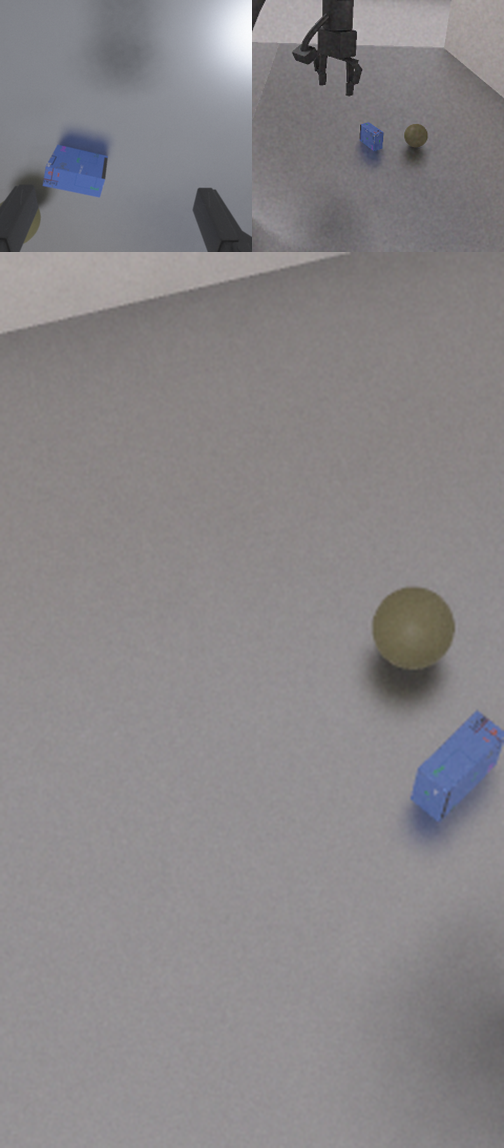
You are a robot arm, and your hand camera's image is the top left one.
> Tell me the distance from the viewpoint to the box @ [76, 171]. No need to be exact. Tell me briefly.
26 centimeters or so.
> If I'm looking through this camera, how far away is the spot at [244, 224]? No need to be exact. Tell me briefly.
Depth: 37 centimeters.
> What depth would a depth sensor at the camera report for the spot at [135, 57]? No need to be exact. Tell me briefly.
About 26 centimeters.
